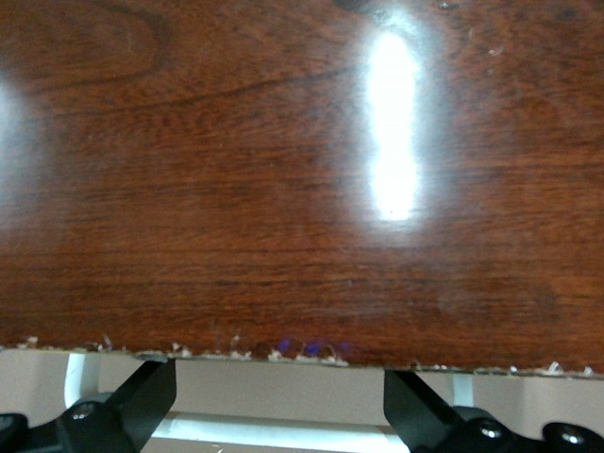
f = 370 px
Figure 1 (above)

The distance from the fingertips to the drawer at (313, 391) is 5.5 in.
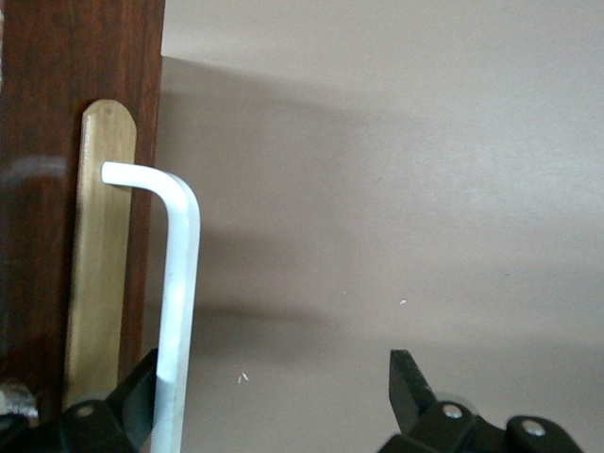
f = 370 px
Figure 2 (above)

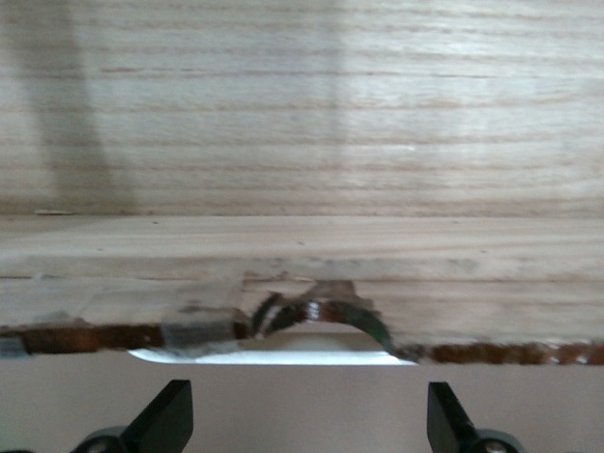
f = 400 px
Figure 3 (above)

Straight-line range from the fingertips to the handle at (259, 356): 1.7 in.
